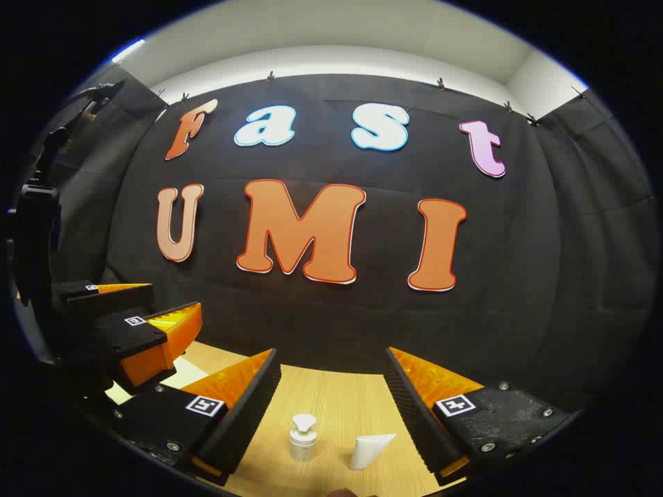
Tell me how far into the scene the point at (405, 234) sits, measured from the camera.
=> From where the picture was taken, the point at (405, 234) is about 569 mm away.
I need to know if the point at (358, 183) is closer than 400 mm to the camera. (yes/no)
=> No
Please tell me the depth of the point at (332, 383) as seen from the camera.
=> The estimated depth of the point at (332, 383) from the camera is 560 mm.
